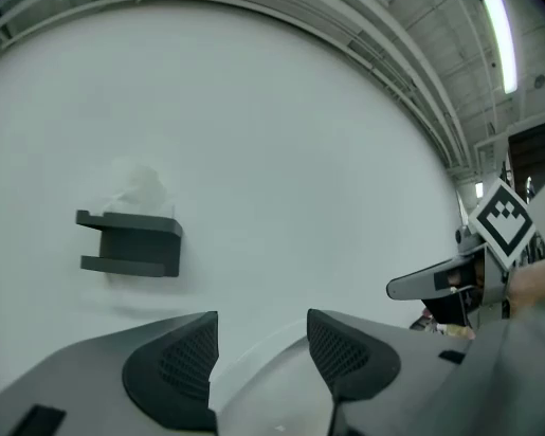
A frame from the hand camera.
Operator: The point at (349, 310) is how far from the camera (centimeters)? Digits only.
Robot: 42.4
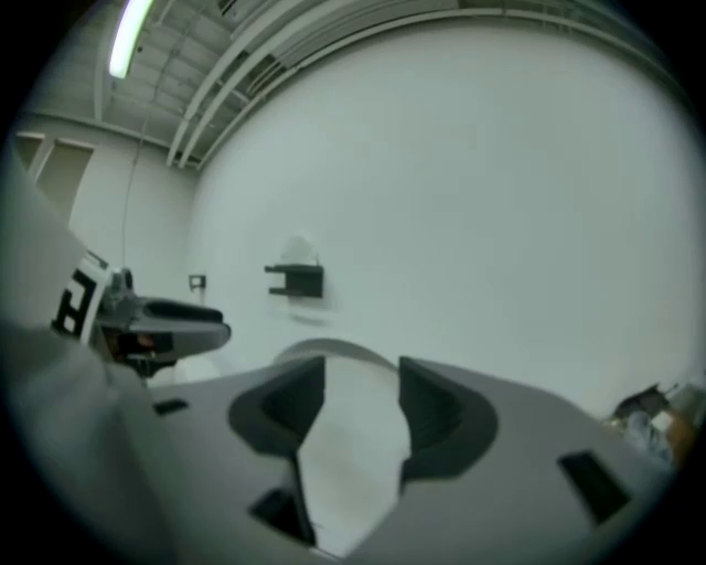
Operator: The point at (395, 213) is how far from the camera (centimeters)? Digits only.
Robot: 40.9
